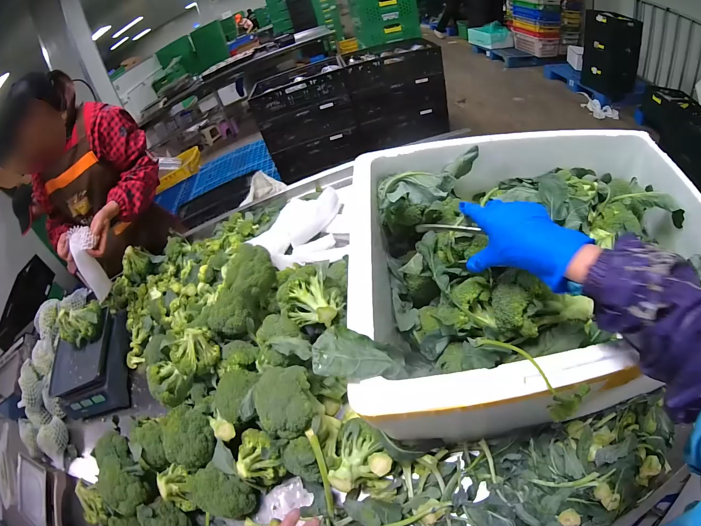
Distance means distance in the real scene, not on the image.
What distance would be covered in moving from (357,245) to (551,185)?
10.58 inches

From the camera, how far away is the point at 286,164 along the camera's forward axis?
2071 millimetres

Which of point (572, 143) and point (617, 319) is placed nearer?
point (617, 319)

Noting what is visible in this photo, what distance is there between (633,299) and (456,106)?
2.935 metres

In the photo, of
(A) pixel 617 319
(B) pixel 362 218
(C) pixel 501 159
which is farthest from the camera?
(C) pixel 501 159

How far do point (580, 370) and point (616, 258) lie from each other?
11.2 centimetres

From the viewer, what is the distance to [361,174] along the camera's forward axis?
1.720ft

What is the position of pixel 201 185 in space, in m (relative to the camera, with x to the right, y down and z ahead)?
(-1.240, -0.628, 2.481)

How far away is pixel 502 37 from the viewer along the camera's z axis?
2803 millimetres

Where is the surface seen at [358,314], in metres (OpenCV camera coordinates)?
(0.008, 0.056, 0.360)

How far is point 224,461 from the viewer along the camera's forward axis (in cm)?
46.3

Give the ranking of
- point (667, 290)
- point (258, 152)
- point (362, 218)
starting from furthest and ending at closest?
point (258, 152)
point (362, 218)
point (667, 290)

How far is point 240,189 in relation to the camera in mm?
1796

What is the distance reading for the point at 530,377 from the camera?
0.260 meters

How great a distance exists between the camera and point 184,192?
257.2 centimetres

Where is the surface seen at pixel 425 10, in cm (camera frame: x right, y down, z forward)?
(104.0, -435.0, 439.2)

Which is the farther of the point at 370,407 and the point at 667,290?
the point at 370,407

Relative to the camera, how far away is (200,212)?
1.834 m

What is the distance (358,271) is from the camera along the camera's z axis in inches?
15.75

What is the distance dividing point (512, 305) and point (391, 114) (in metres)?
1.833

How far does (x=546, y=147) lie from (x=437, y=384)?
1.556 ft

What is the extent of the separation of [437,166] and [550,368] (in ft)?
1.258
